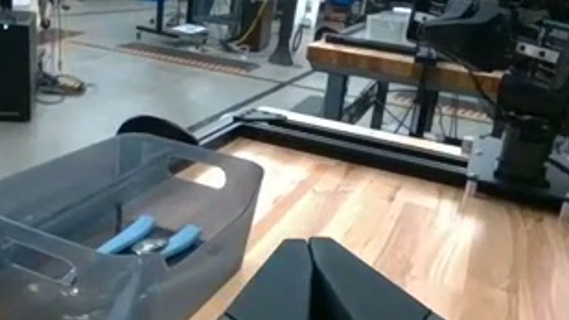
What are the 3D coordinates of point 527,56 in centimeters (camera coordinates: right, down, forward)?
(22.1, -9.5, 55.3)

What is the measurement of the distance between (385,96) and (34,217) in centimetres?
220.9

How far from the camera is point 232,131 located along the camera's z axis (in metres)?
0.806

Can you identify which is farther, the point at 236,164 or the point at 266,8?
the point at 266,8

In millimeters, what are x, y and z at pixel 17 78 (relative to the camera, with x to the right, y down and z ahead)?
(-1591, -489, 3479)

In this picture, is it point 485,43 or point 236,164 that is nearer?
point 236,164

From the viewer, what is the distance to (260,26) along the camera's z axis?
18.725 ft

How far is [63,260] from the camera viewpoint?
0.329m

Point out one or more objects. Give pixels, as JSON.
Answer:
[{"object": "grey bin", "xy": [116, 241]}]

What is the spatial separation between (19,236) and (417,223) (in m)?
0.405

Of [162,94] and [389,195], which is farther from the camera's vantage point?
[162,94]

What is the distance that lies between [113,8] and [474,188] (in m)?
5.915

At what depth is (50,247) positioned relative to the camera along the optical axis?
0.330 m

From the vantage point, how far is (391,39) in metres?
1.979

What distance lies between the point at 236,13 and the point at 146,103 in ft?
6.571

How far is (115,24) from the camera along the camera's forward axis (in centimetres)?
597.9

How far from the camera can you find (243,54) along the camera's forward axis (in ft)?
18.799

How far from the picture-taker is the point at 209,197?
50.5 cm
